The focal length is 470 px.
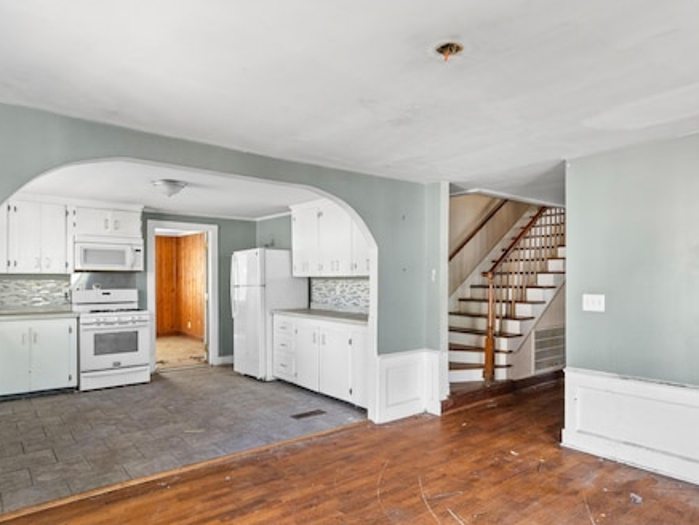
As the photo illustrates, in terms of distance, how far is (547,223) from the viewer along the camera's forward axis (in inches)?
270

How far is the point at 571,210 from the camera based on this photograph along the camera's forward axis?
3.91 m

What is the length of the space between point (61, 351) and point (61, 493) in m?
3.07

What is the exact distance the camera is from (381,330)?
454 centimetres

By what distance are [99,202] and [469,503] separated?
18.4ft

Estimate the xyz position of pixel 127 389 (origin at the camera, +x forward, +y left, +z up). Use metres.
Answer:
(5.75, 2.73, -1.58)

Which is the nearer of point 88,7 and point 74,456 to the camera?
point 88,7

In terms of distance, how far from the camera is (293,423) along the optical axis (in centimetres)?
437

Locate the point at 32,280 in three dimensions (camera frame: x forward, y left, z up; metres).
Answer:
(5.98, 3.99, -0.24)

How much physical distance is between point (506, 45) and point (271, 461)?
123 inches

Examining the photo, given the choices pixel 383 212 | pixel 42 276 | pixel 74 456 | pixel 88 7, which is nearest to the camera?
pixel 88 7

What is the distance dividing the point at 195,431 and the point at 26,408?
7.11 feet

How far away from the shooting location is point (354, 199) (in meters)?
4.43

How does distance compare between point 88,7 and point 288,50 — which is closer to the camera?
point 88,7

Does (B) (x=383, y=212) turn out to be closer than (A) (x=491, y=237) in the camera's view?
Yes

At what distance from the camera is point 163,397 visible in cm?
532

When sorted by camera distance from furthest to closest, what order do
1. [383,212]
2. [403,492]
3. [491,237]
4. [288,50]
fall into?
[491,237]
[383,212]
[403,492]
[288,50]

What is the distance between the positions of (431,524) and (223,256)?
572 cm

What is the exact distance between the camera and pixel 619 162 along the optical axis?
11.8ft

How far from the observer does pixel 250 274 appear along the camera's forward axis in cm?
631

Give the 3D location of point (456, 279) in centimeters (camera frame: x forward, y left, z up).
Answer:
(672, -156, -25)

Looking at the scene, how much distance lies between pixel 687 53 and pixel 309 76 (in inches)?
68.7

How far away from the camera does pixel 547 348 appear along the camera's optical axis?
239 inches
